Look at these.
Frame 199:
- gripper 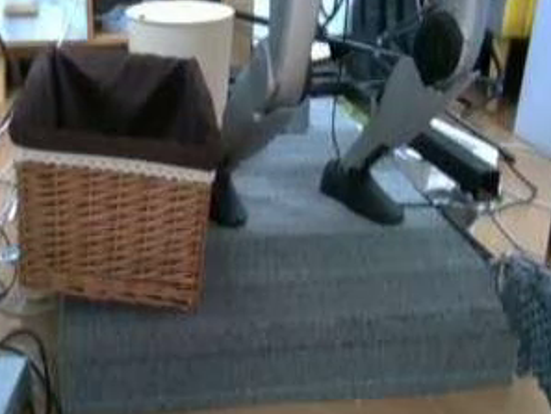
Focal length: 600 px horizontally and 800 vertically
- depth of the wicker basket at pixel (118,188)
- 0.89m
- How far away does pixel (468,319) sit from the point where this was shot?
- 1.05m
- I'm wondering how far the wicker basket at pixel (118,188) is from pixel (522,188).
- 1.31m
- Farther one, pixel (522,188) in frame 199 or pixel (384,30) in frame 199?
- pixel (384,30) in frame 199
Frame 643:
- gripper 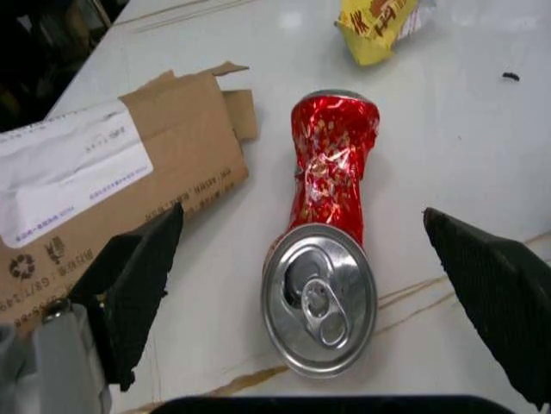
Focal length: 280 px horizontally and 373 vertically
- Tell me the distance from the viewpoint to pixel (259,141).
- 0.23m
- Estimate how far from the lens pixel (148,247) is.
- 0.09m
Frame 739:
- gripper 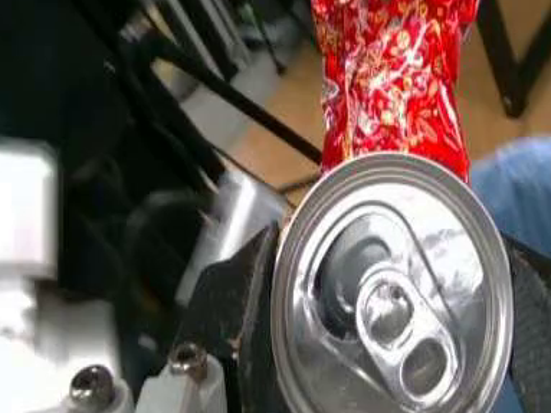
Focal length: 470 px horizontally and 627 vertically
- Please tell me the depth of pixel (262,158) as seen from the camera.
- 2.21m
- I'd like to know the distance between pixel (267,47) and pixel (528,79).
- 1.62m
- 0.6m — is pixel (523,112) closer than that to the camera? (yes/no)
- no
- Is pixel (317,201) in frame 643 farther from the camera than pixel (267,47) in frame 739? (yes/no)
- no
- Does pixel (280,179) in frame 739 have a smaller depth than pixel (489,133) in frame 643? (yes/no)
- no
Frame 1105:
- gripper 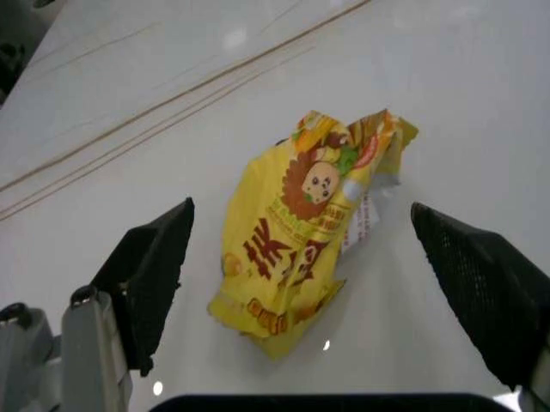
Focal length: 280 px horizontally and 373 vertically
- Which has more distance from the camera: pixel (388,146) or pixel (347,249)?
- pixel (347,249)
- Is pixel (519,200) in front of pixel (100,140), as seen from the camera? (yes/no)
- yes
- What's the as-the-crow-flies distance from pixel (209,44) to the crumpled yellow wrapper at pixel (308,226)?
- 0.21m
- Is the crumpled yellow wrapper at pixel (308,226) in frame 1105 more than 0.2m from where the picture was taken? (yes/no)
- no
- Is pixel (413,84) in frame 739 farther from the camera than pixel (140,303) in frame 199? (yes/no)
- no
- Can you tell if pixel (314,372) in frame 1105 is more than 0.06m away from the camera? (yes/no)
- yes
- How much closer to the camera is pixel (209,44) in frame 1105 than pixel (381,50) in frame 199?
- 1.81m
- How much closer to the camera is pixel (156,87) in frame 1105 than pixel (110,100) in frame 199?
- 0.97m
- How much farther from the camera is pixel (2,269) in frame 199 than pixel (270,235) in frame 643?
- 1.06m
